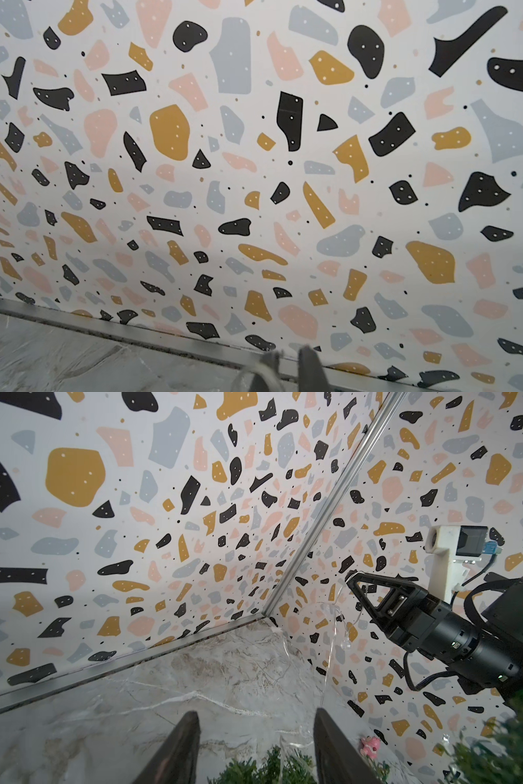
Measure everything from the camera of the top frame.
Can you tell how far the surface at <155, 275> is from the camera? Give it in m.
About 0.559 metres
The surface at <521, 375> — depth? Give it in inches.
About 15.8 inches
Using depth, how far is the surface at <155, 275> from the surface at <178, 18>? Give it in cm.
About 36.2 centimetres
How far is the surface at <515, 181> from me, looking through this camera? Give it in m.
About 0.294 metres
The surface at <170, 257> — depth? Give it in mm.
About 524 millimetres
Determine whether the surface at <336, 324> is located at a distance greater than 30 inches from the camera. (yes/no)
No
